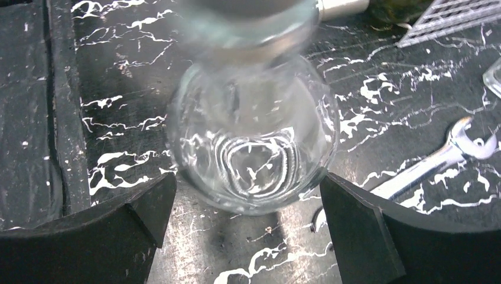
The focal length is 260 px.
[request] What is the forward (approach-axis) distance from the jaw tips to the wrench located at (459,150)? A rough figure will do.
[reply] 9 cm
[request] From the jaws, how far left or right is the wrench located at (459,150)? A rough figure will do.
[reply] 23 cm to the right
